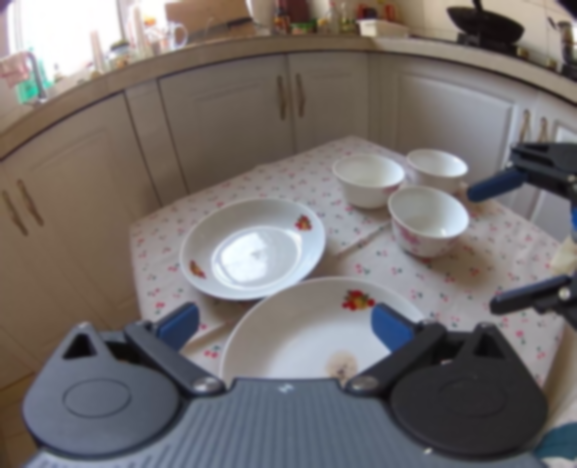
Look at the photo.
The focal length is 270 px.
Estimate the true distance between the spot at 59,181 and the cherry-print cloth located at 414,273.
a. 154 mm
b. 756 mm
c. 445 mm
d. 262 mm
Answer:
b.
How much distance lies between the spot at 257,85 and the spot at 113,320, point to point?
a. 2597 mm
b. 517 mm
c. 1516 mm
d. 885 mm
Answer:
d.
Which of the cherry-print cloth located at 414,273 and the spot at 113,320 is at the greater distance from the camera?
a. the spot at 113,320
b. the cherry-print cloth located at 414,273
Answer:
a.
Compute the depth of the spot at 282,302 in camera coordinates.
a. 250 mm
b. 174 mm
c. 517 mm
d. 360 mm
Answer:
a.
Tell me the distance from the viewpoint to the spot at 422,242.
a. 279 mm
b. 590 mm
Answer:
a.
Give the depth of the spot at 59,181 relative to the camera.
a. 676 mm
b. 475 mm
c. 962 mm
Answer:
b.
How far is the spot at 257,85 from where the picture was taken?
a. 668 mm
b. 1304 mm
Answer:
a.
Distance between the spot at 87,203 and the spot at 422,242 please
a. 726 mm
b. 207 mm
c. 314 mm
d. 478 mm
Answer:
a.
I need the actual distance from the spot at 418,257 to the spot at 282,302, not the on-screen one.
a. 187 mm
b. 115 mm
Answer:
a.
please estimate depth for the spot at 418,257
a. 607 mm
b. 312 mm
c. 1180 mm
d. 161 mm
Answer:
b.
